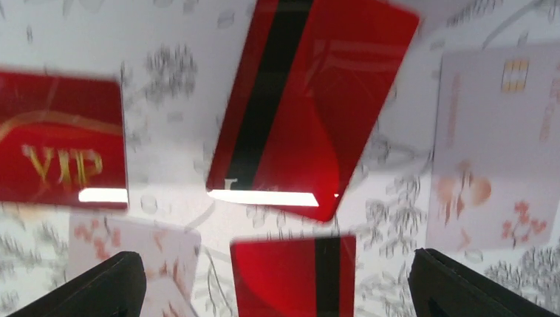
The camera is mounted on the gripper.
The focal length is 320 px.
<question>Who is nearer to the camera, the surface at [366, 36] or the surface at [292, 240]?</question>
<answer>surface at [366, 36]</answer>
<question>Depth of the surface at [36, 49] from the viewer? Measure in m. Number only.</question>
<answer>0.106</answer>
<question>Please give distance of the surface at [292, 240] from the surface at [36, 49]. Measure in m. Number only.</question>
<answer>0.118</answer>
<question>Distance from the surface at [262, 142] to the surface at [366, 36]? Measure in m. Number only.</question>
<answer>0.052</answer>
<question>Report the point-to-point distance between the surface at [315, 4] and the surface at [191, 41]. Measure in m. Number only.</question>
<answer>0.044</answer>
